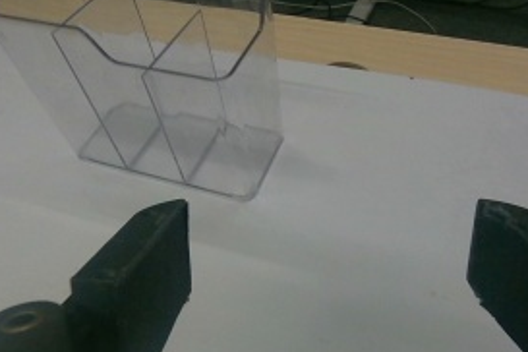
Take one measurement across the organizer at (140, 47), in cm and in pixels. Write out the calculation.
Physical size ~ 13.2 cm
Edges: (29, 84), (277, 84)
Apparent size = 277 - 29 = 248 px
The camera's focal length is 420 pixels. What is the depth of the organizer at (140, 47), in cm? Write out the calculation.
Distance from the camera = focal length * physical size / apparent size = 420 * 13.2 / 248 = 22.4 cm
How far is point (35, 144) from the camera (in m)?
0.284
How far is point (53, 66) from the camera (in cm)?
20.4
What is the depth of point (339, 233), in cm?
23.1
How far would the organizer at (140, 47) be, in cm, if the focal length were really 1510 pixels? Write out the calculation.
Distance from the camera = focal length * physical size / apparent size = 1510 * 13.2 / 248 = 80.4 cm
